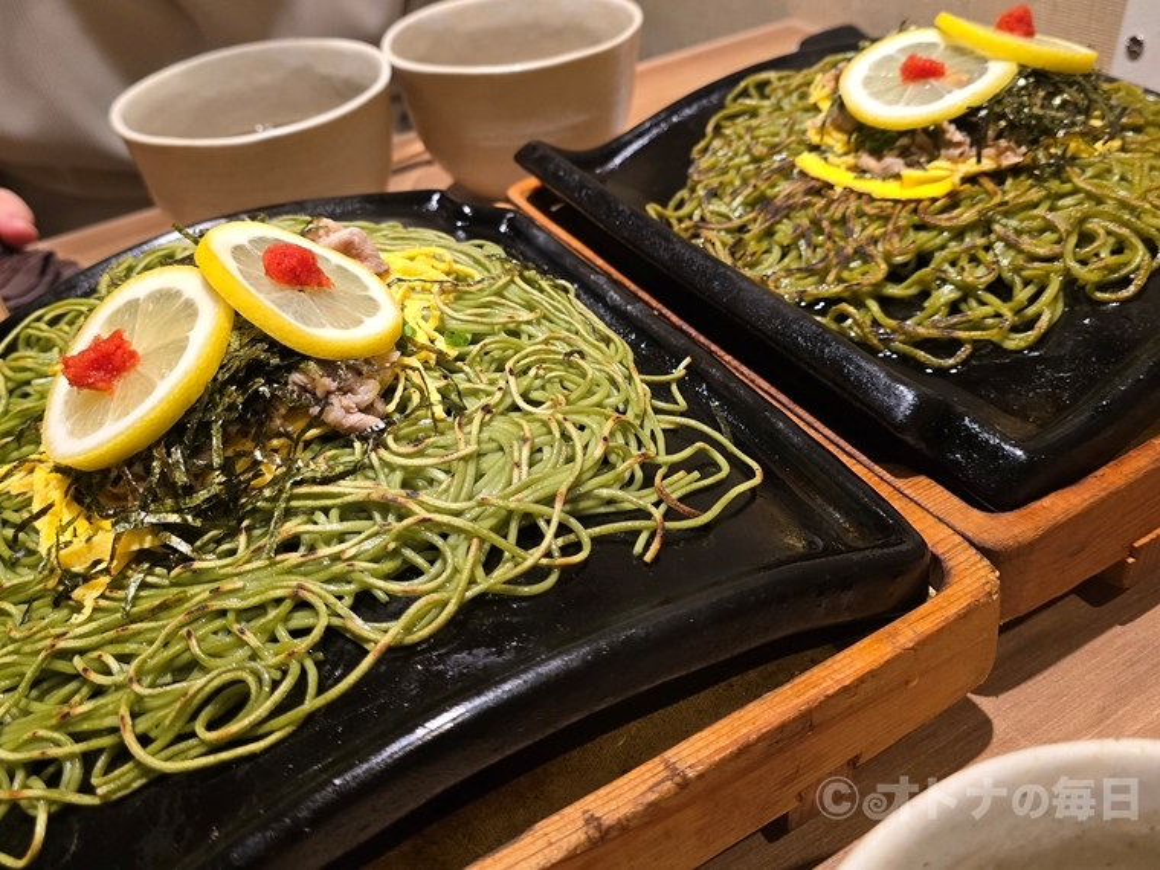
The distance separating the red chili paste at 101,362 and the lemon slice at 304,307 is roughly 5 cm.
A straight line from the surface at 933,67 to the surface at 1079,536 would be 19 cm long.
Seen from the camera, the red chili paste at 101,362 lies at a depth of 35 cm.
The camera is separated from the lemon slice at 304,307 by 36 cm.
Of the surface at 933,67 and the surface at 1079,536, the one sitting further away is the surface at 933,67.
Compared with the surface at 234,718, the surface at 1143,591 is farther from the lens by 6 cm.
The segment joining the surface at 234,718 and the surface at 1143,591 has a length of 26 cm.
